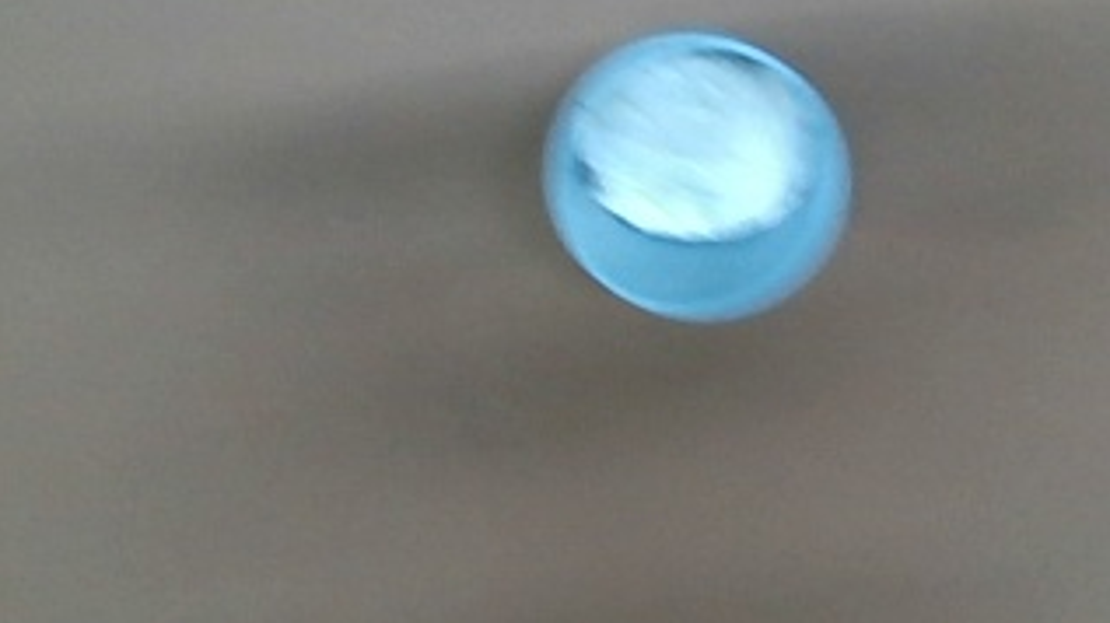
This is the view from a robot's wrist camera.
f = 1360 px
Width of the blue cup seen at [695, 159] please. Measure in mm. The width of the blue cup seen at [695, 159] is 95 mm.
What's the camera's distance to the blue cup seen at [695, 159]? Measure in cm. The blue cup seen at [695, 159] lies at roughly 43.3 cm from the camera.
